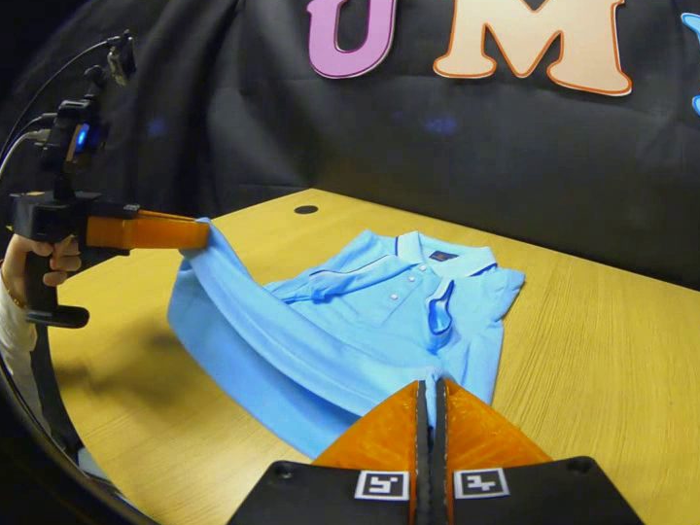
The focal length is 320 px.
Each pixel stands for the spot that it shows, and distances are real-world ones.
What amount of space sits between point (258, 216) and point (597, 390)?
2.374ft

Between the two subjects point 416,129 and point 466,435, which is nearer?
point 466,435

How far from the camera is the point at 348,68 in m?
0.576

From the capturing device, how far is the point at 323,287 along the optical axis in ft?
1.310

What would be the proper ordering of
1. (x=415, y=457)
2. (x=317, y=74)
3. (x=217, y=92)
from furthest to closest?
(x=217, y=92) → (x=317, y=74) → (x=415, y=457)

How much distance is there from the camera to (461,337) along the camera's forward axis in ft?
0.994

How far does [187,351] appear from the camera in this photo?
0.315 meters

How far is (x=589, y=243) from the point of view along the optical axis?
1.460ft

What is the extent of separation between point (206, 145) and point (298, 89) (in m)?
0.405

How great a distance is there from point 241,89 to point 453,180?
73.6 centimetres

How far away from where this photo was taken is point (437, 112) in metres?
0.517

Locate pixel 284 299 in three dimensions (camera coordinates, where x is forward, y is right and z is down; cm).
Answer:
(39.5, -8.6, 5.4)

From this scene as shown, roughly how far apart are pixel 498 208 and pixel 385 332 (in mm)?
380

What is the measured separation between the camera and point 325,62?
60.3 cm

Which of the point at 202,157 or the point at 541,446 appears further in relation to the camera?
the point at 202,157

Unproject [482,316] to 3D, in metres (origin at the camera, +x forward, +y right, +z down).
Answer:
(0.330, 0.150, 0.073)

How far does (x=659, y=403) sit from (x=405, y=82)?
28.29 inches

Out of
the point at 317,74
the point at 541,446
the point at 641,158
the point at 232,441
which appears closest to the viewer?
the point at 541,446

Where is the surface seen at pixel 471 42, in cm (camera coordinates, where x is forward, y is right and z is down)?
(40.2, 18.5, -46.1)

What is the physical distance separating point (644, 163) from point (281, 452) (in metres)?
0.656

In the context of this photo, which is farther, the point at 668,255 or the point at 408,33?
the point at 408,33

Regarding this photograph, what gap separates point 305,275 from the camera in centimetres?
45.3

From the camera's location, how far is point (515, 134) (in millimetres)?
449
